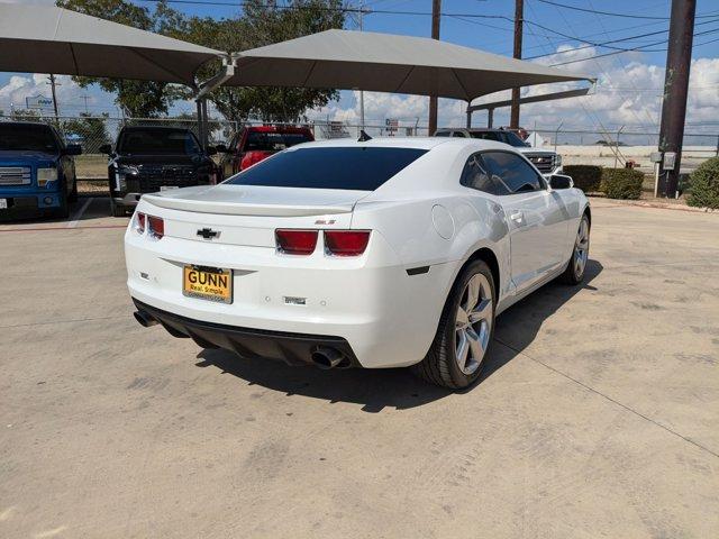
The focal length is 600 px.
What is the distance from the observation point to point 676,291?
5.98m

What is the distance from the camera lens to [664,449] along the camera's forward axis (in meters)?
2.93

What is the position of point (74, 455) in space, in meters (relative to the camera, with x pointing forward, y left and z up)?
(2.89, 1.38, -0.90)

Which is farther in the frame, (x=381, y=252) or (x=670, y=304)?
(x=670, y=304)

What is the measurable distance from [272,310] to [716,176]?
579 inches

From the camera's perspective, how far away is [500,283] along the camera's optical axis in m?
4.01

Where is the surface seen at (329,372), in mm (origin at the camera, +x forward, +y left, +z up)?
(3957, 197, -682)

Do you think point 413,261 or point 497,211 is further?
point 497,211

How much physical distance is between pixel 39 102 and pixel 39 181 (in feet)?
65.4

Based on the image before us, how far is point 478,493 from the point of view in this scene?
259 centimetres

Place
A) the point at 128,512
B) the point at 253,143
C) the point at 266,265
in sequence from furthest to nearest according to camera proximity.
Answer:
the point at 253,143, the point at 266,265, the point at 128,512

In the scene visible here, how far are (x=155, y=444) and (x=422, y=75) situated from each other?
17669 mm

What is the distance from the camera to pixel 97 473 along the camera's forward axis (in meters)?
2.73

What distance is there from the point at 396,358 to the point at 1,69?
1793 cm

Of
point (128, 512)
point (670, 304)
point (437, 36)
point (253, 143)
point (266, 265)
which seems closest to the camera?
point (128, 512)

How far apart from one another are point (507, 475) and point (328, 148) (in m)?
2.62

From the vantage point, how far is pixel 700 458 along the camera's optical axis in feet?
9.34

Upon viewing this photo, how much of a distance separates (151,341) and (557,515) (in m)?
3.19

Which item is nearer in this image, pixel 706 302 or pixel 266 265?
pixel 266 265

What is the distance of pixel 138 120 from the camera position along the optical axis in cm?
1931

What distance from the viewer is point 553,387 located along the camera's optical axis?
3.65 m

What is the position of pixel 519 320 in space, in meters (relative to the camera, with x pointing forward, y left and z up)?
(5.00, -1.34, -0.43)

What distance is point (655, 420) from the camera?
10.6ft
